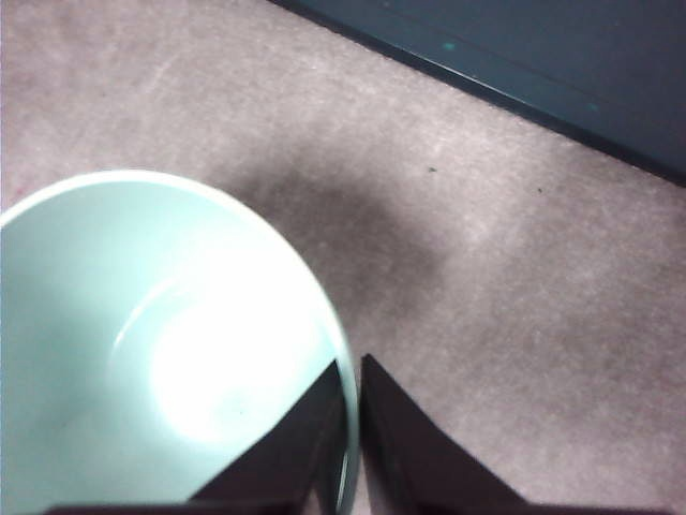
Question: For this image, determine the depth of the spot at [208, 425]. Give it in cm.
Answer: about 16.6cm

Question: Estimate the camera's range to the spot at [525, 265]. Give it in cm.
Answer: about 15.2cm

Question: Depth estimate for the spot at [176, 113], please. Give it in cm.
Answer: about 18.2cm

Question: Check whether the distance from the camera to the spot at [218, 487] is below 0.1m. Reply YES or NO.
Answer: YES

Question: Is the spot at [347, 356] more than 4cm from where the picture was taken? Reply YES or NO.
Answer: YES

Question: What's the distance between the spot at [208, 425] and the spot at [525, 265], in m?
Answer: about 0.118m

